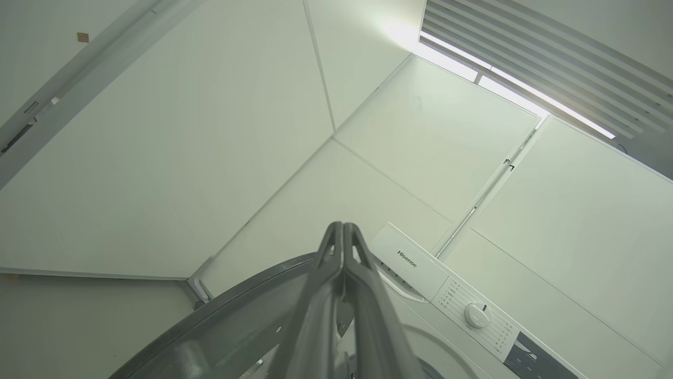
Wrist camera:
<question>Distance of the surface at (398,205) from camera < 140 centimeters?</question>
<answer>Yes.</answer>
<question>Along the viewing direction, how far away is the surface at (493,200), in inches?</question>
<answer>32.9 inches.</answer>
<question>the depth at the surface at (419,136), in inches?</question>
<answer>37.2 inches.</answer>
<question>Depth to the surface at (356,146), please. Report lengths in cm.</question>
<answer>98.0 centimeters.</answer>
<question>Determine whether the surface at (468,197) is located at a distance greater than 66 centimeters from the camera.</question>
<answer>Yes.</answer>
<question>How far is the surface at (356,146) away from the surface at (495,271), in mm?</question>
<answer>608 millimeters.</answer>
